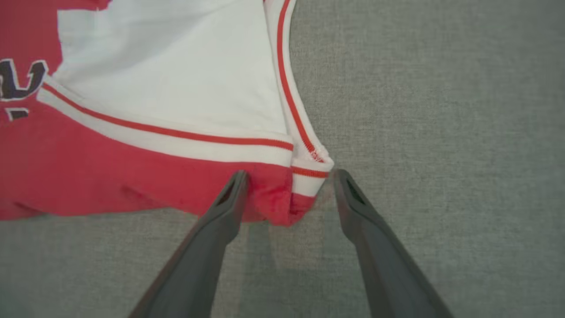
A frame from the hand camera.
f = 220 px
point (x=315, y=262) depth (from camera) - 0.112 metres
point (x=315, y=262) ↔ point (x=502, y=198) distance - 0.102 metres
more remote of point (x=502, y=198) and point (x=96, y=221) - point (x=96, y=221)
